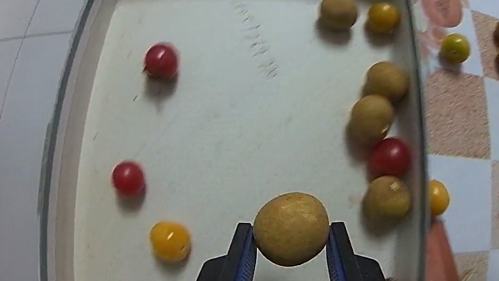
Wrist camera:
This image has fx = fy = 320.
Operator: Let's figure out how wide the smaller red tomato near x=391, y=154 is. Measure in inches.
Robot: 1.0 in
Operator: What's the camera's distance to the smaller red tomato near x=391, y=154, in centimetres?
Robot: 17.8 cm
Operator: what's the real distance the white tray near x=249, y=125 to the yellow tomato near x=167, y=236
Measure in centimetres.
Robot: 7.8 cm
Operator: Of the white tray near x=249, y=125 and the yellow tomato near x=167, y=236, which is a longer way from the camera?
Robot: the white tray
